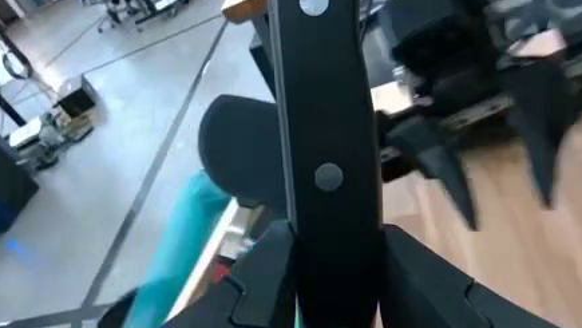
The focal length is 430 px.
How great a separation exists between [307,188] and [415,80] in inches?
8.96

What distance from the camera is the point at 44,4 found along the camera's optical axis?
552.4 centimetres

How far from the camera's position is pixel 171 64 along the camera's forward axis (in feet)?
14.037

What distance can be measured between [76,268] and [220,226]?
86.78 inches

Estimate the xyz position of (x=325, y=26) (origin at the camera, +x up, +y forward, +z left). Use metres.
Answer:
(0.028, 0.089, -0.007)

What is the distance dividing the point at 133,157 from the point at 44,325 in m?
1.346

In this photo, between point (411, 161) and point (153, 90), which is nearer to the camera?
point (411, 161)

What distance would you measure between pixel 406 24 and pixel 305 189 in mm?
207

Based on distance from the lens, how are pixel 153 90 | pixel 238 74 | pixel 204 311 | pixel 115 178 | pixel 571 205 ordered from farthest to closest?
pixel 153 90 → pixel 238 74 → pixel 115 178 → pixel 571 205 → pixel 204 311

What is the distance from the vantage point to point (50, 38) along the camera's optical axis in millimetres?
5362

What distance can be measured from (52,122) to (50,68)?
1294 mm

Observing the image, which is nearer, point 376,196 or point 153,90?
point 376,196

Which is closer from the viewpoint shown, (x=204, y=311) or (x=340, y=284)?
(x=204, y=311)

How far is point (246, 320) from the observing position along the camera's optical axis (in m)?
0.061

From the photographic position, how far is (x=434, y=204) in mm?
459

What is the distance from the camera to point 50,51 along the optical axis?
5.164 m

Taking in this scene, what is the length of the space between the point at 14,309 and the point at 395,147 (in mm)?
2606

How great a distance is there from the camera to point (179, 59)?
14.187ft

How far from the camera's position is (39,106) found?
13.664ft

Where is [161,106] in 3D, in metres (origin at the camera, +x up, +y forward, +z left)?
(0.478, 3.649, 1.081)

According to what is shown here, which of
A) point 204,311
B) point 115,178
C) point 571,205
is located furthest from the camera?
point 115,178

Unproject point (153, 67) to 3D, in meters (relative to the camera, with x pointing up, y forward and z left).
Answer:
(0.967, 4.411, 1.385)

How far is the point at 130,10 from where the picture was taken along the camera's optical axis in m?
5.196
